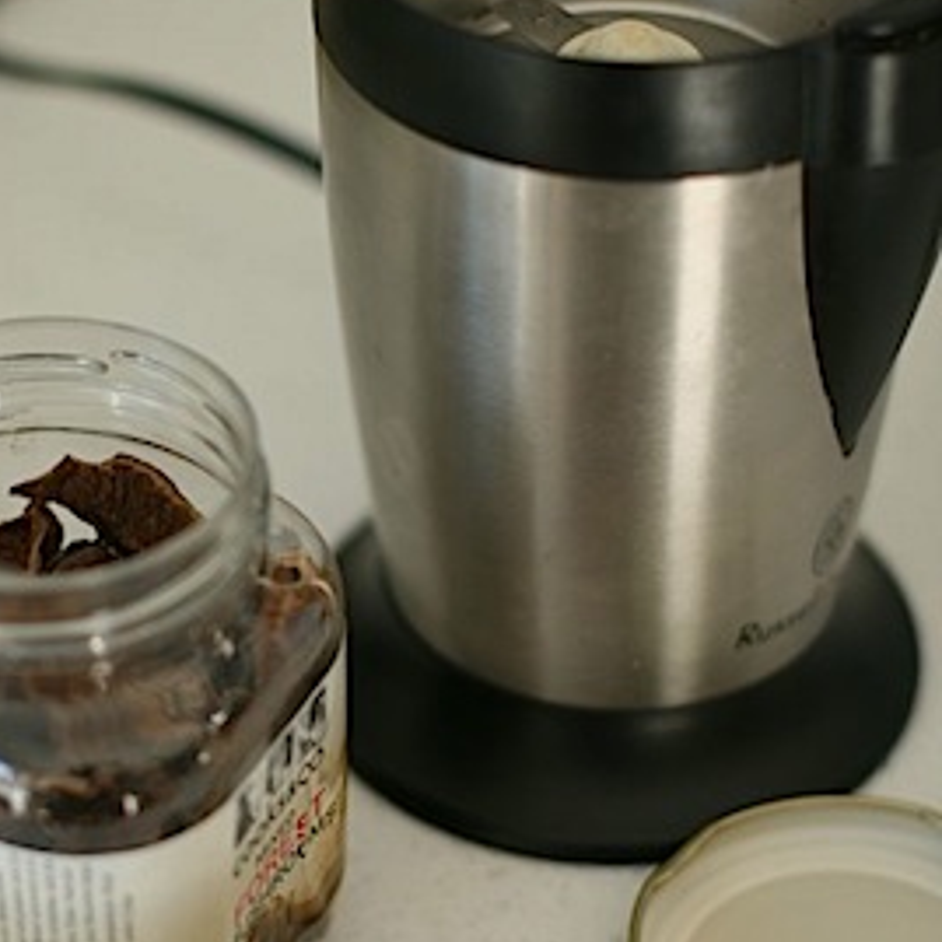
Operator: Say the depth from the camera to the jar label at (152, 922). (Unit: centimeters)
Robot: Approximately 62.1 centimeters.
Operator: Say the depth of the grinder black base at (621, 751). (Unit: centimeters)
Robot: Approximately 70.5 centimeters.
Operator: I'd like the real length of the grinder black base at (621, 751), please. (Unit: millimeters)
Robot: 89 millimeters or so.
